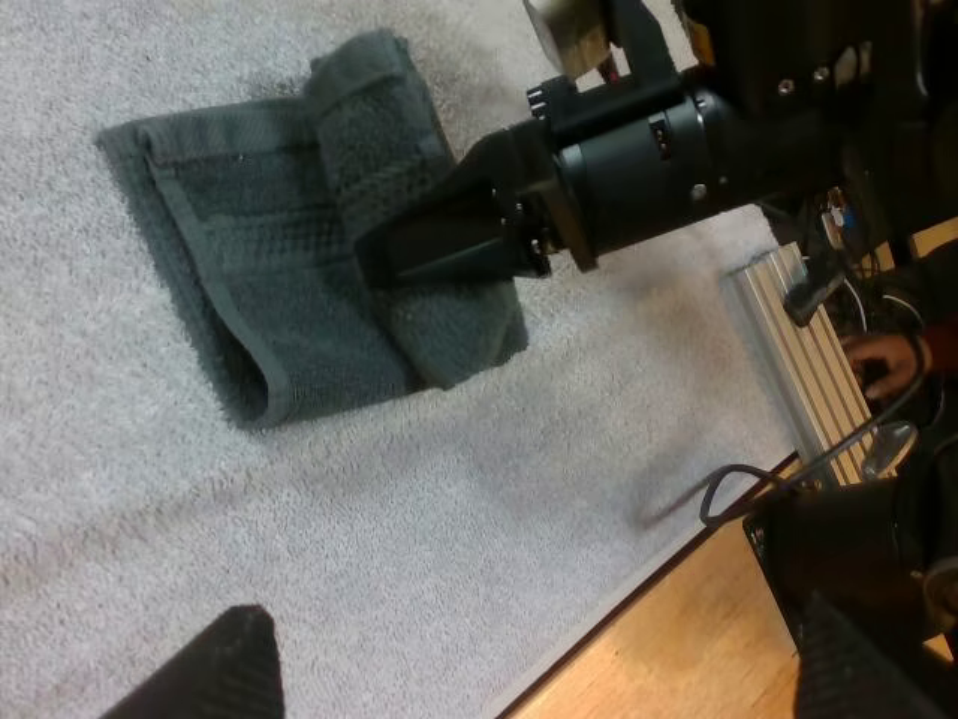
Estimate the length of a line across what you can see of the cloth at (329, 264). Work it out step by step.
Real size ~ 13.8 cm
Edges: (258, 102), (389, 399)
Size in the image = sqrt((389 - 258)**2 + (399 - 102)**2) = 325 px
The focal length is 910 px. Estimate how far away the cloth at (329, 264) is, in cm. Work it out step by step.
Depth = focal length * real size / size in the image = 910 * 13.8 / 325 = 38.6 cm
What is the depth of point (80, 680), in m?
0.294
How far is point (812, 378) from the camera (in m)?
0.578
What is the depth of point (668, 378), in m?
0.521
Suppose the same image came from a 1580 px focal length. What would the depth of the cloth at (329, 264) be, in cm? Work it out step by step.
Depth = focal length * real size / size in the image = 1580 * 13.8 / 325 = 67.1 cm
